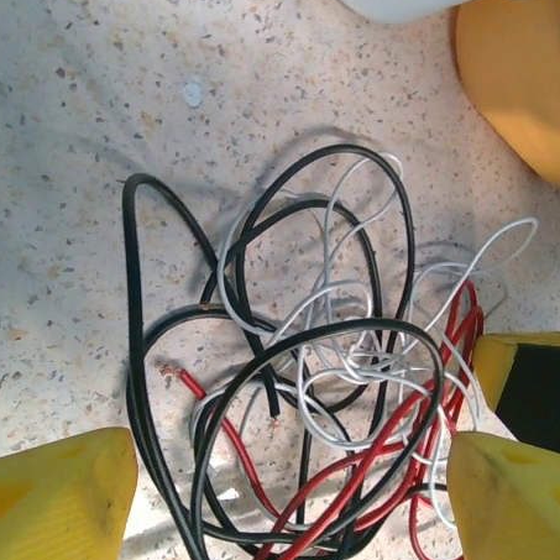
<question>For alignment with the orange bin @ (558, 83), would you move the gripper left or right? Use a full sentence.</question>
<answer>The lateral correction needed for the orange bin @ (558, 83) is to the right.</answer>
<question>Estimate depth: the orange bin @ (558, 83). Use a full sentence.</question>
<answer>Measured from the camera, the orange bin @ (558, 83) is 0.199 metres away.</answer>
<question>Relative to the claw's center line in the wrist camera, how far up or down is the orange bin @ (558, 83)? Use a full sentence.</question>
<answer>From the hand camera's perspective, the orange bin @ (558, 83) is offset from the gripper centerline by 0.056 metres up.</answer>
